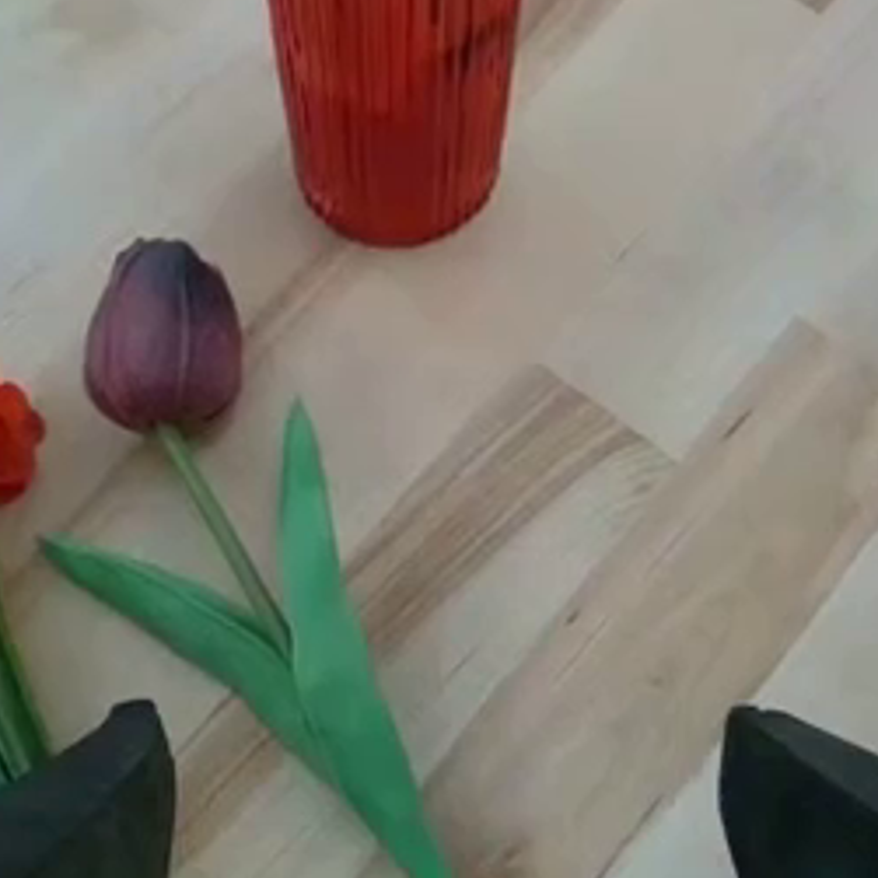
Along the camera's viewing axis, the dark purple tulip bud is 243mm out.
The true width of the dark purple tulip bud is 33mm.
